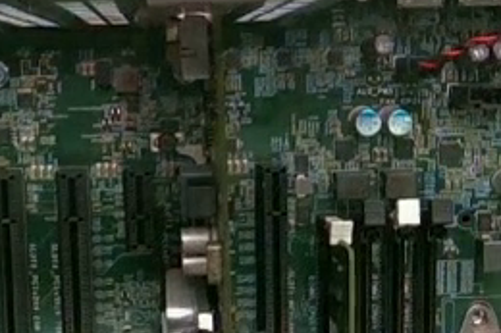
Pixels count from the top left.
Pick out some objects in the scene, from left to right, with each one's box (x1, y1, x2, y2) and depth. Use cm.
blue silver capacitor: [353, 106, 383, 139], 23.1 cm
blue silver capacitor: [385, 108, 414, 139], 23.2 cm

